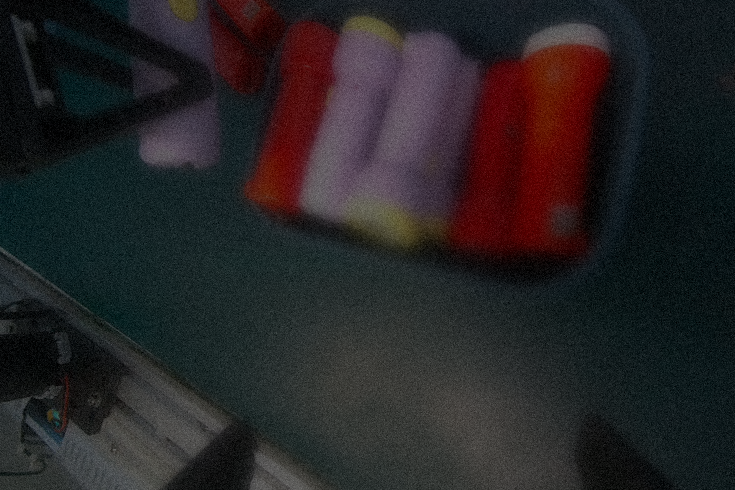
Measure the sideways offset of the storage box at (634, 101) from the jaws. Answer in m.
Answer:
0.117 m to the right
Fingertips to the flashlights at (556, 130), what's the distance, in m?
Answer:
roughly 0.175 m
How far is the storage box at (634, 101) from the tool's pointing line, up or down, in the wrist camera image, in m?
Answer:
0.065 m up
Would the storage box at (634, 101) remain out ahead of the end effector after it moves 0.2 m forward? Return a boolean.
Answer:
false
